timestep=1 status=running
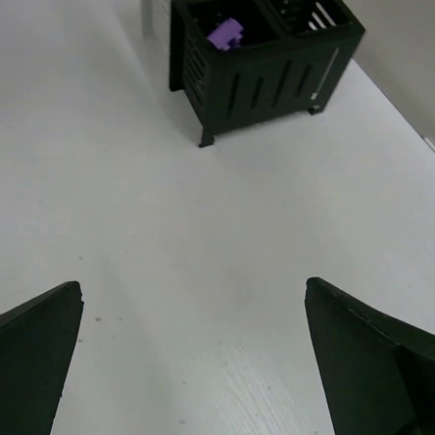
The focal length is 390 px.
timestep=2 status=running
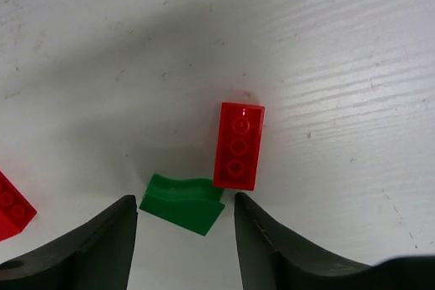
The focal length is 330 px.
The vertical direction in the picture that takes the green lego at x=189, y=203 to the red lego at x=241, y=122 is up.
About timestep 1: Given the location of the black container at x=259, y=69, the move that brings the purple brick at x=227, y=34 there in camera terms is 35 millimetres to the right, 26 millimetres down and 19 millimetres forward.
